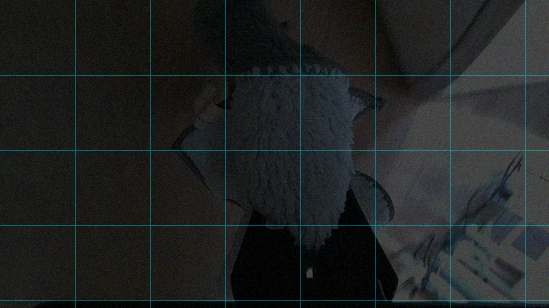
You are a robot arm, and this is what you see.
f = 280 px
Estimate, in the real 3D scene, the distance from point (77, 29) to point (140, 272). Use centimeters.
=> ~23.6 cm.
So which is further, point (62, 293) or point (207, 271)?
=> Point (207, 271).
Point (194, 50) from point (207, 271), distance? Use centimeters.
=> ~28.0 cm.
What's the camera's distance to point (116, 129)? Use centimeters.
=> ~20.2 cm.
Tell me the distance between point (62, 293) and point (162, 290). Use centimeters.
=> ~10.6 cm.
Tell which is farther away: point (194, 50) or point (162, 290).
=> Point (162, 290).
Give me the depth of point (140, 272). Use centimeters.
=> ~29.2 cm.
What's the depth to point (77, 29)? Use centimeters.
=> ~16.5 cm.
